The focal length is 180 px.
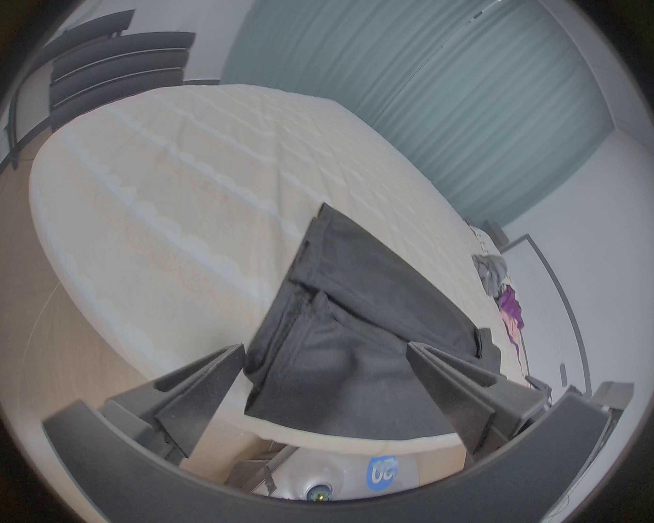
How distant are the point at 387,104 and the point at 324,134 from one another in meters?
1.258

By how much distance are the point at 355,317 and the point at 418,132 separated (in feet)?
5.483

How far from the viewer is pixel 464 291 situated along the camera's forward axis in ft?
1.264

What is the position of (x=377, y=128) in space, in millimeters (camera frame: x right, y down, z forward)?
(433, -1118, 1235)

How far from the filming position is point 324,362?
11.8 centimetres

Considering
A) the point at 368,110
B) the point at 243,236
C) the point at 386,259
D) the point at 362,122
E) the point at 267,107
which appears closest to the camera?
the point at 243,236

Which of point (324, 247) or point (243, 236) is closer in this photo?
point (243, 236)

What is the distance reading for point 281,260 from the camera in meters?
0.151

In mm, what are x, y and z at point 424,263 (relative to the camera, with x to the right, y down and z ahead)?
(191, 3, 315)

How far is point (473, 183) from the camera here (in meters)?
1.260

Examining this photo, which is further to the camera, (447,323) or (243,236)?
(447,323)

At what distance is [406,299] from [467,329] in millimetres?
212

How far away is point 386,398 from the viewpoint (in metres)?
0.128

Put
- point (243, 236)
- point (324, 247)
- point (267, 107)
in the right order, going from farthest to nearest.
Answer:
point (267, 107) → point (324, 247) → point (243, 236)

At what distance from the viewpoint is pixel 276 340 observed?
11.1 centimetres

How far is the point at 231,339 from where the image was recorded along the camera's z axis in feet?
0.331

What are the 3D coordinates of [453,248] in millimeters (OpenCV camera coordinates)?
(431, -44, 514)

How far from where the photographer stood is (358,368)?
0.128 meters

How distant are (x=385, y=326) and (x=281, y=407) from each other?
0.370 feet

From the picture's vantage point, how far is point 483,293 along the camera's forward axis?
0.524 metres

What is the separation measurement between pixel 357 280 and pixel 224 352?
5.16 inches

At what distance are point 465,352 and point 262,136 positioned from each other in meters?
0.492
